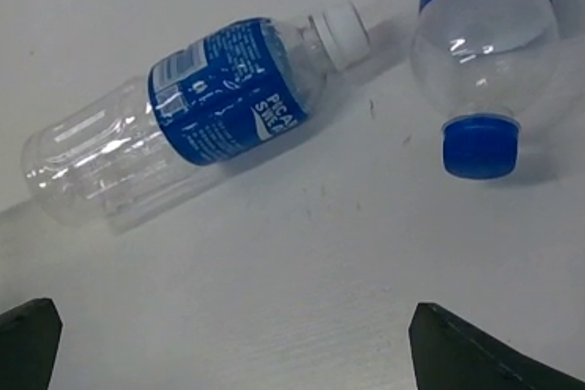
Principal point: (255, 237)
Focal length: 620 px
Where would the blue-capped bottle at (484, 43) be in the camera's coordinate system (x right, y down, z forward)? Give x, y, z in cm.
(9.7, -8.2, 26.0)
